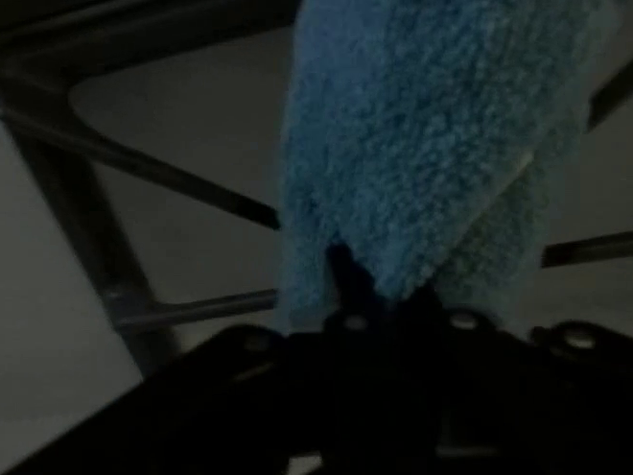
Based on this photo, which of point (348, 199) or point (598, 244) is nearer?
point (348, 199)

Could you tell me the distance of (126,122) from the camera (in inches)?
9.93

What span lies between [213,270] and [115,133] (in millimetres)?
75

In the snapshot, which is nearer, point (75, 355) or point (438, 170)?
point (438, 170)

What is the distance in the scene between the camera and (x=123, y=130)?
254 millimetres

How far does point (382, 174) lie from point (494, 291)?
3.7cm

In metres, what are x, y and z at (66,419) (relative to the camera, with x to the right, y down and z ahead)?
(-0.131, 0.095, 0.361)

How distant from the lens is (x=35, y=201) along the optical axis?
27.6 cm

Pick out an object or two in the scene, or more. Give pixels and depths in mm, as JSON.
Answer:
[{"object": "cloth", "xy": [445, 79], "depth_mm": 134}]

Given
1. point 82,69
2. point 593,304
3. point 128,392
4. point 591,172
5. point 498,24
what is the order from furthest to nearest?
point 593,304 → point 591,172 → point 82,69 → point 498,24 → point 128,392

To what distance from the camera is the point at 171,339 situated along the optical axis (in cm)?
32.5

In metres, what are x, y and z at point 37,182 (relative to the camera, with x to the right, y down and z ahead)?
(-0.108, -0.021, 0.263)

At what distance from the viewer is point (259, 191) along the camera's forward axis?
0.270 m

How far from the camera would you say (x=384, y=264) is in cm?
14.0

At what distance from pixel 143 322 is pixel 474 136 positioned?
184 millimetres

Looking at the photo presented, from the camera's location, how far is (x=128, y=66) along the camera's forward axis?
22.9 cm

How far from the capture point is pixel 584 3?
134mm

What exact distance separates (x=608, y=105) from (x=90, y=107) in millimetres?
171
